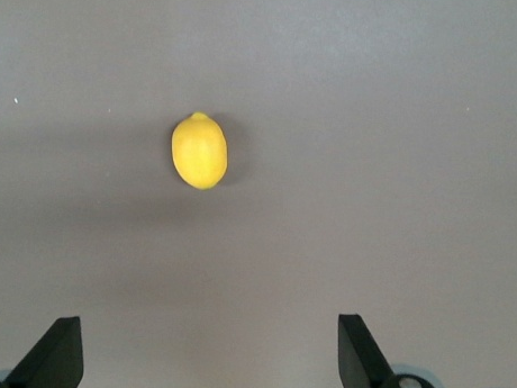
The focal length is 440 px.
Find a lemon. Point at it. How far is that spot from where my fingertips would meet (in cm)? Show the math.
Where the fingertips would meet: at (210, 323), depth: about 16.4 cm
Lemon: at (197, 140), depth: about 49.0 cm
Ahead = object depth - fingertip depth = 49.0 - 16.4 = 32.6 cm
Right of the fingertips: about -3.6 cm
Down from the fingertips: about -8.8 cm
Total distance = sqrt(ahead^2 + right^2 + down^2) = sqrt(32.6^2 + (-3.6)^2 + (-8.8)^2) = 34.0 cm
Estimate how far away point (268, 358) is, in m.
0.613
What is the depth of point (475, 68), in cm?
52.0
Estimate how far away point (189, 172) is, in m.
0.501
